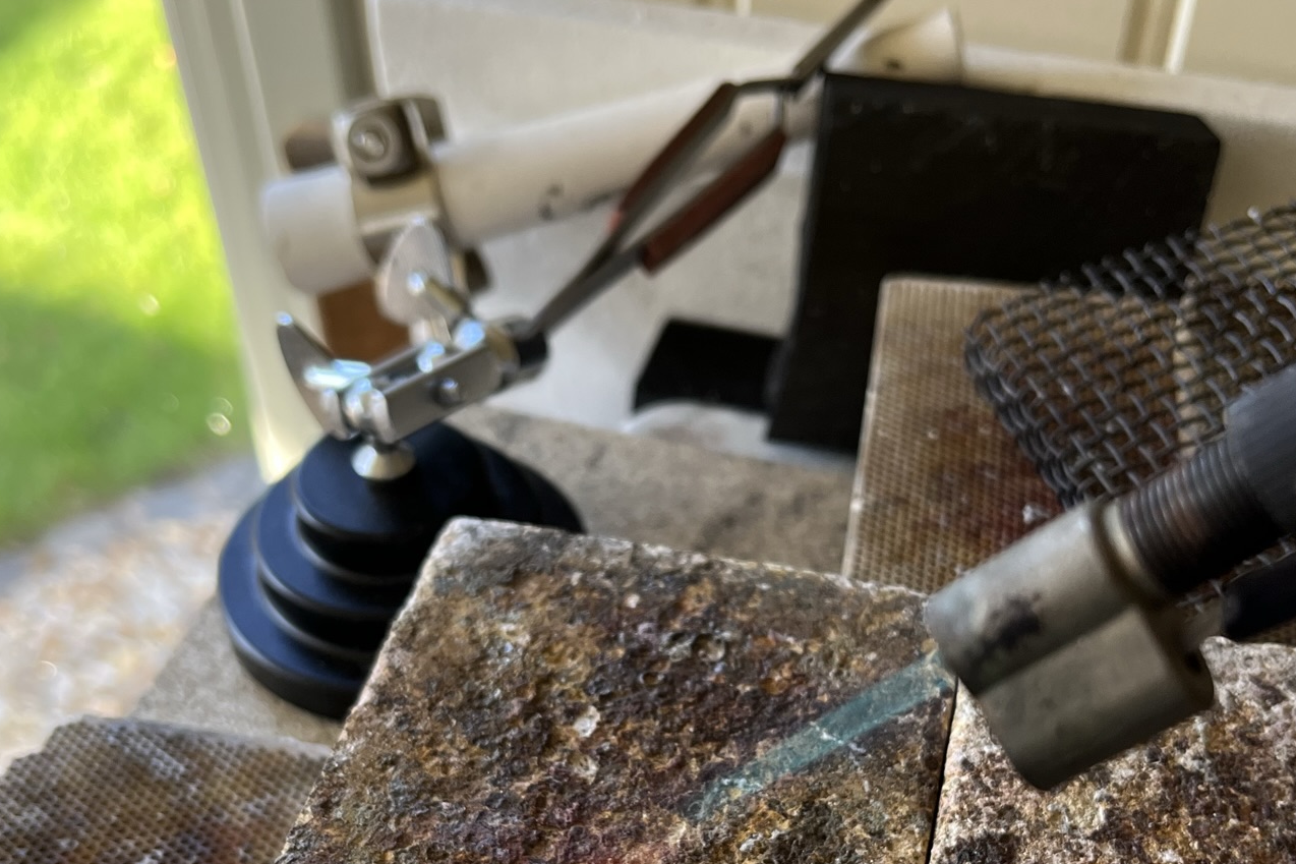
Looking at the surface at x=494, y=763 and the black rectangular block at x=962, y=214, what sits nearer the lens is the surface at x=494, y=763.
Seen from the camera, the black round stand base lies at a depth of 410 mm.
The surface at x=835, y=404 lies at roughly 494 mm from the camera.
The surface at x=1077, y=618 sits 227 mm from the camera.
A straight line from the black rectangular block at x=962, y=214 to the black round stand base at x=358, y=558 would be 147 mm long.
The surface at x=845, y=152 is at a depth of 447 mm.
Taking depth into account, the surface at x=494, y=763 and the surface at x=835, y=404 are 198 mm apart.
